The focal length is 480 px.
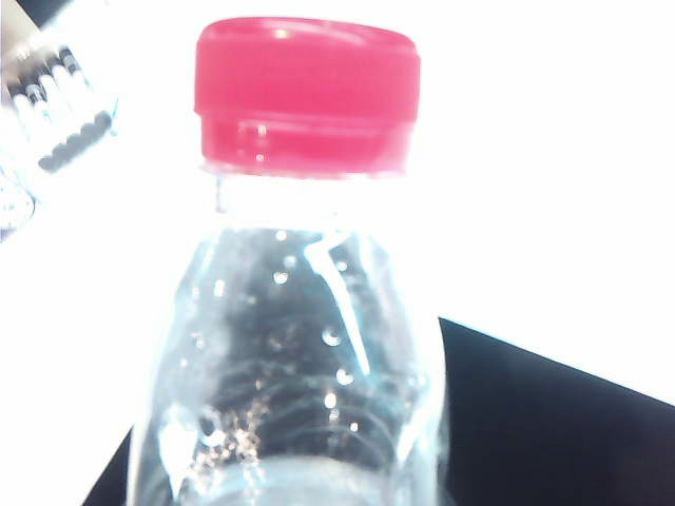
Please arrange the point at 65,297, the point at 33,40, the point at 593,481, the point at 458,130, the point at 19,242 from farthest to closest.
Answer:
1. the point at 33,40
2. the point at 19,242
3. the point at 65,297
4. the point at 458,130
5. the point at 593,481

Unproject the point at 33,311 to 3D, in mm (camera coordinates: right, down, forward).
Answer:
(-238, 46, 370)

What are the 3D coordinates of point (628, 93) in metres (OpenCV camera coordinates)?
(0.179, -0.099, 0.302)

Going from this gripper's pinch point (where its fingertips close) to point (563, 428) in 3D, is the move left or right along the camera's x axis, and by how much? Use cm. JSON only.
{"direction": "right", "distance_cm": 11.5}

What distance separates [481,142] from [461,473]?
20.2 cm

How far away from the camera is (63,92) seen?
442 mm

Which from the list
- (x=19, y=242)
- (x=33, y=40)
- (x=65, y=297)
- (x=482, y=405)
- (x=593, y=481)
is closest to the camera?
(x=593, y=481)

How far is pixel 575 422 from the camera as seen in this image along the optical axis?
232 millimetres

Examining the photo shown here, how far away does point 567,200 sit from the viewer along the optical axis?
0.285m

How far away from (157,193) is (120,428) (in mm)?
179

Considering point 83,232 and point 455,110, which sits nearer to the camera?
point 455,110

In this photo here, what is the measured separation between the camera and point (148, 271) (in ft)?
1.164

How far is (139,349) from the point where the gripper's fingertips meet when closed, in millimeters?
266

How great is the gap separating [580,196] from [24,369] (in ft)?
1.289

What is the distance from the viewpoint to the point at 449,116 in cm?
33.5

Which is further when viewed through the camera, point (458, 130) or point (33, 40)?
point (33, 40)

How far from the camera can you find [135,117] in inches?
17.17

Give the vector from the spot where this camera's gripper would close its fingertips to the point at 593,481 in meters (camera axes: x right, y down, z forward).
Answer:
(0.123, 0.068, 0.123)

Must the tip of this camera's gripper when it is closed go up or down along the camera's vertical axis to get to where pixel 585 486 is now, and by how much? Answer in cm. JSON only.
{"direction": "down", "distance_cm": 7.0}

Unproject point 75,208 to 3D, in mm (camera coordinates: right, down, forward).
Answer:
(-227, -37, 408)

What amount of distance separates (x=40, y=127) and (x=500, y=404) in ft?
1.423

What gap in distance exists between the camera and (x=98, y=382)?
32.5 centimetres

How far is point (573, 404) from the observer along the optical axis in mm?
236

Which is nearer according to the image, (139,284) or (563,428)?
(563,428)

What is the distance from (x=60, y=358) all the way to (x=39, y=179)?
0.550 feet

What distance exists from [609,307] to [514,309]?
4.7 centimetres

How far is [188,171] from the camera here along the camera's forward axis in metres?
0.390
